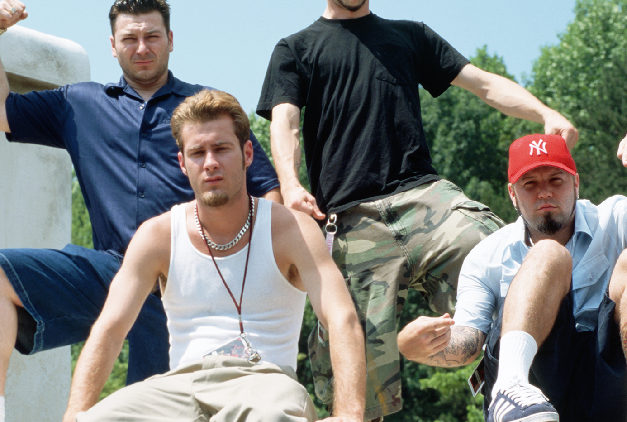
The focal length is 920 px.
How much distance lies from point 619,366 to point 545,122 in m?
1.30

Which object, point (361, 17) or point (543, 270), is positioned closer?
point (543, 270)

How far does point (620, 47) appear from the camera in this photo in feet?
134

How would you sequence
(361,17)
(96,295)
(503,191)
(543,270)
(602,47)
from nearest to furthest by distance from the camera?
(543,270) → (96,295) → (361,17) → (503,191) → (602,47)

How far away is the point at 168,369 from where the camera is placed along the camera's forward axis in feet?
13.6

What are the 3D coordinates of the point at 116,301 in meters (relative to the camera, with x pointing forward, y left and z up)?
(3.27, 0.70, -0.32)

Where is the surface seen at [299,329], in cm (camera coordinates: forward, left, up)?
(349, 5, -45)

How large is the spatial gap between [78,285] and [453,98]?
3235 centimetres

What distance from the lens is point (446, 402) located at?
28913 mm

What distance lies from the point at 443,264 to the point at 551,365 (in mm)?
1024

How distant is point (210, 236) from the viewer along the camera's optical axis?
3424 mm

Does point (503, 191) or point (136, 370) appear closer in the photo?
point (136, 370)

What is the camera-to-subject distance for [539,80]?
42.7m

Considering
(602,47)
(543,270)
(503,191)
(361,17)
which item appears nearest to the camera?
(543,270)

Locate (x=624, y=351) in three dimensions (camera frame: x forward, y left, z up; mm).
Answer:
(3268, -1092, -493)

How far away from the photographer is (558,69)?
138ft

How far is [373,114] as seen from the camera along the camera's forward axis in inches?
172

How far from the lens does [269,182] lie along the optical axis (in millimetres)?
4317

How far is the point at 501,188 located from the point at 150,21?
31224mm

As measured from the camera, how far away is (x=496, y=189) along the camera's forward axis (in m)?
35.3

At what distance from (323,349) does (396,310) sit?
1.27 feet

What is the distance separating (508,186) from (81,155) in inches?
76.9
